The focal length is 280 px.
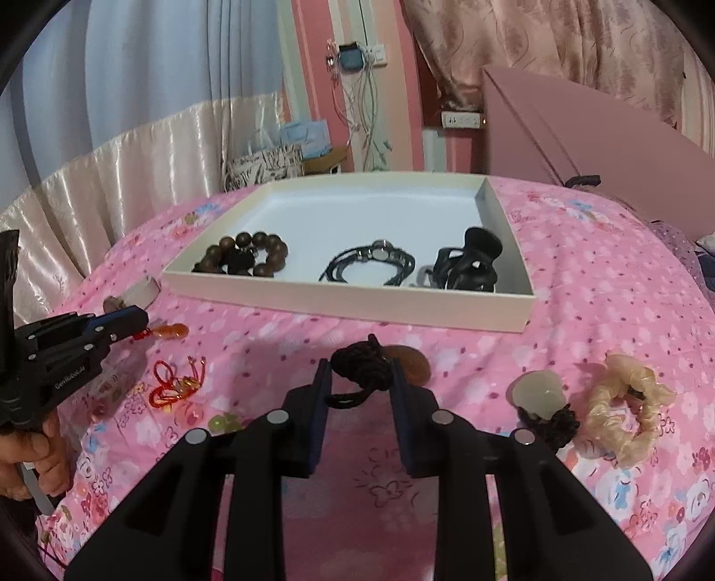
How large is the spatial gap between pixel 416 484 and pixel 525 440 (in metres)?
0.069

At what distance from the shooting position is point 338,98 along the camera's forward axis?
894 millimetres

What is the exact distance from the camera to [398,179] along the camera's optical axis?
13.93 inches

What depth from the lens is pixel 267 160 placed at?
27.77 inches

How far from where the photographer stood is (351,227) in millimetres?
306

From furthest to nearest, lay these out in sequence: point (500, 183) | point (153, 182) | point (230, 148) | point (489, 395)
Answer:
point (230, 148), point (153, 182), point (500, 183), point (489, 395)

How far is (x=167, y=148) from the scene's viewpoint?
1.664ft

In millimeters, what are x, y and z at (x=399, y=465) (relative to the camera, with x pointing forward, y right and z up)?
(116, 20, -85)

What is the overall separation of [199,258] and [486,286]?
0.299 meters

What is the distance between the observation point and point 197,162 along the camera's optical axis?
0.568m

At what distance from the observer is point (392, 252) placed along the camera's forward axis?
0.773ft

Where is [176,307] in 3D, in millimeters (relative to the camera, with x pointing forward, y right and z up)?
(240, -188, -14)

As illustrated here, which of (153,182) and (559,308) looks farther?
(153,182)

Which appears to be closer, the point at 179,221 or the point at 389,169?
the point at 179,221

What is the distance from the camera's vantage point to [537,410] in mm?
117

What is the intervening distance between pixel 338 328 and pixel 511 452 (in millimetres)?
147

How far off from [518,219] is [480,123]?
0.792 m
